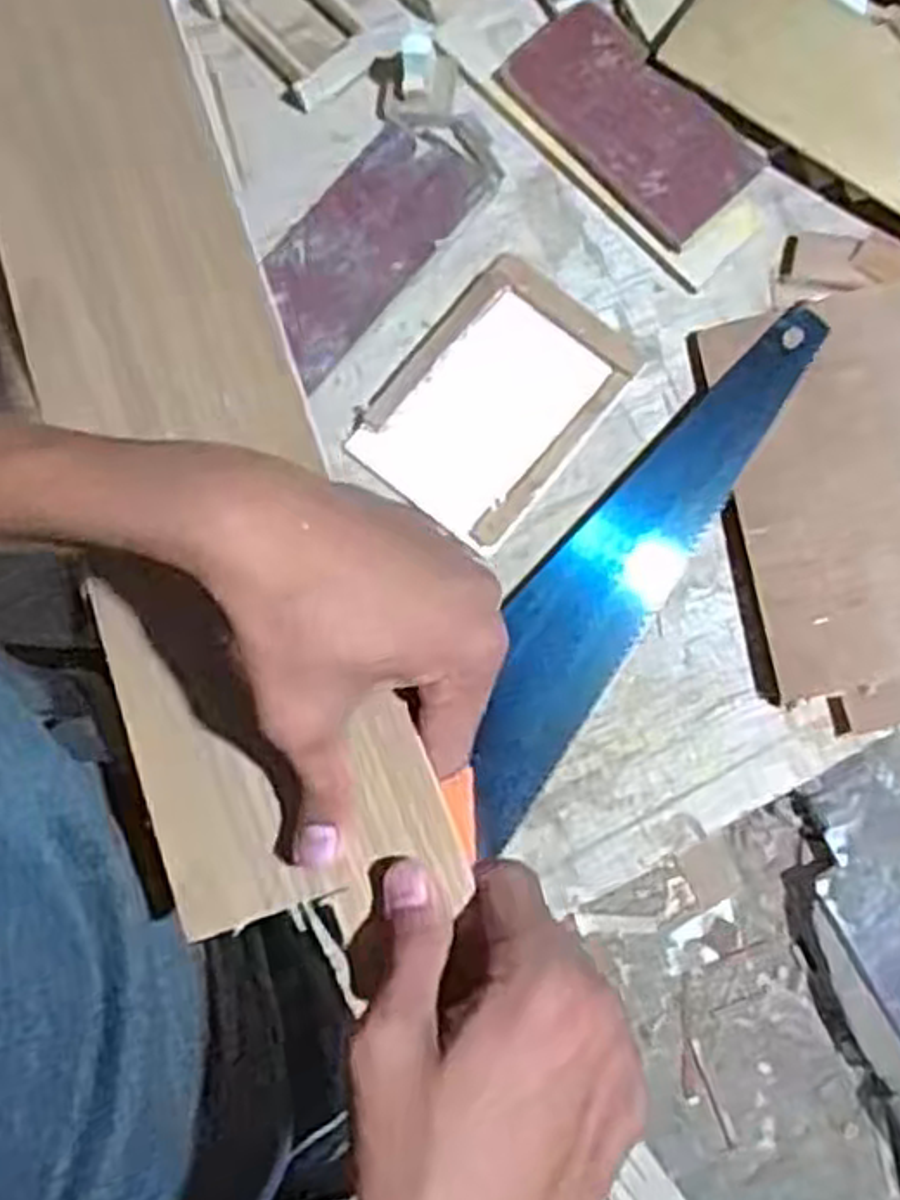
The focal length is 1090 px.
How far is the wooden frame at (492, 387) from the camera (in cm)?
77.6
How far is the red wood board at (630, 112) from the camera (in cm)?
80.4
